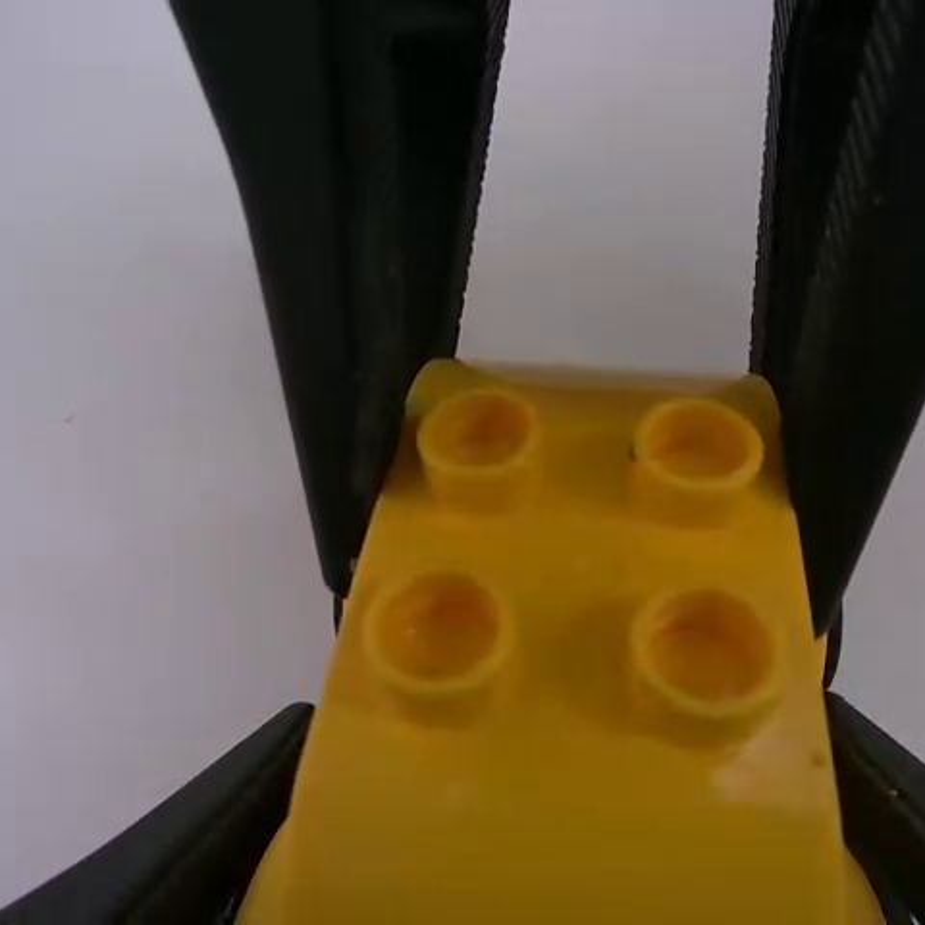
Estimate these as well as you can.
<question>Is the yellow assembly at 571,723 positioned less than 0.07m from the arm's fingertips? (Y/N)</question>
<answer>Y.</answer>
